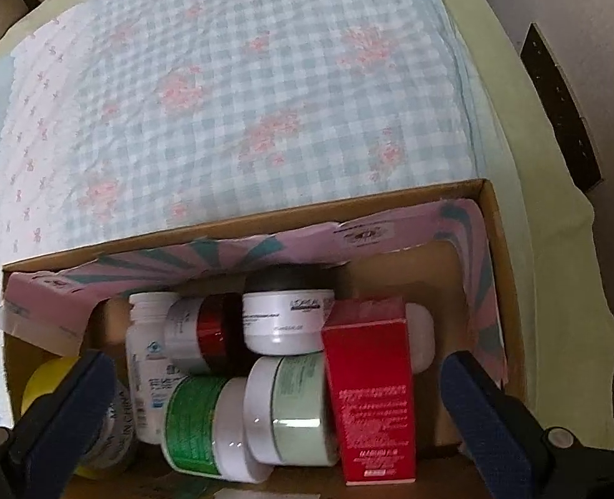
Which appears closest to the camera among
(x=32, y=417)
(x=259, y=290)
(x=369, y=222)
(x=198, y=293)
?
(x=32, y=417)

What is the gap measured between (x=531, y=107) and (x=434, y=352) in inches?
7.78

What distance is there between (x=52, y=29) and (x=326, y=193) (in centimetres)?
48.4

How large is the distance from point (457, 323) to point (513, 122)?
0.497ft

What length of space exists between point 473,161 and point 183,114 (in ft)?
0.770

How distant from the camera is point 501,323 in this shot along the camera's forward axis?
14.2cm

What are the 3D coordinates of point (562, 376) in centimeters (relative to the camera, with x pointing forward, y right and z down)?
(21.5, 18.0, 8.9)

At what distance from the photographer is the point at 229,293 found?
0.238m

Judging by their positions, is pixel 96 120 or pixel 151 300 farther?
pixel 96 120

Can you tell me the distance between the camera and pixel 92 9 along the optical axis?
0.373 meters

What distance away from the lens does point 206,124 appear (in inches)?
11.65

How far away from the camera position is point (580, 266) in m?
0.228

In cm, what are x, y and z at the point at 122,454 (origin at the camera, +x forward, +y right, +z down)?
(22.4, -12.9, 14.9)

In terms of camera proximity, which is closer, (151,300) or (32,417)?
(32,417)

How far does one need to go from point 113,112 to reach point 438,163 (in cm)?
30.1

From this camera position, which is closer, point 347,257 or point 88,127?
point 347,257

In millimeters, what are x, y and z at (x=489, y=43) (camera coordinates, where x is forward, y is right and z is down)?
(252, 151, -163)

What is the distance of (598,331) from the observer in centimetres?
21.6

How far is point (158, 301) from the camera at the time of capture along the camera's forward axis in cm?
24.0

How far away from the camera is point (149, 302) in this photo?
0.787ft

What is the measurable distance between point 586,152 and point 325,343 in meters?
0.454

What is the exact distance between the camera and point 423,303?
9.04 inches

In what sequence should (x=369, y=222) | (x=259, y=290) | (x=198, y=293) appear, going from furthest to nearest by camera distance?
1. (x=198, y=293)
2. (x=259, y=290)
3. (x=369, y=222)
